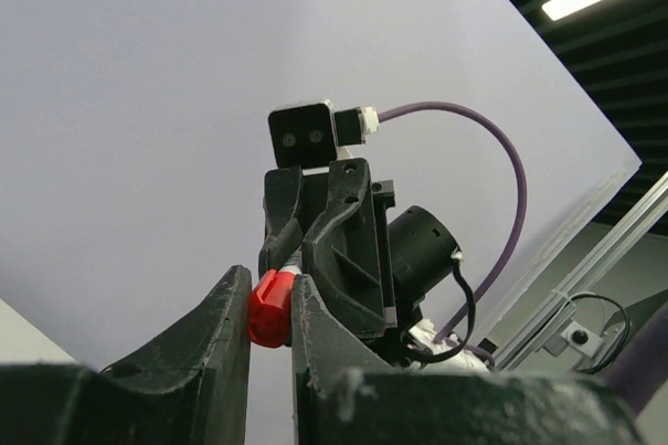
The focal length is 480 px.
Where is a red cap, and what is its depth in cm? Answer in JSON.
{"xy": [269, 308], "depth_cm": 13.4}
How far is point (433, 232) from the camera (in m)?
0.34
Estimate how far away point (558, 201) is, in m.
0.83
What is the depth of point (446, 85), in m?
0.79
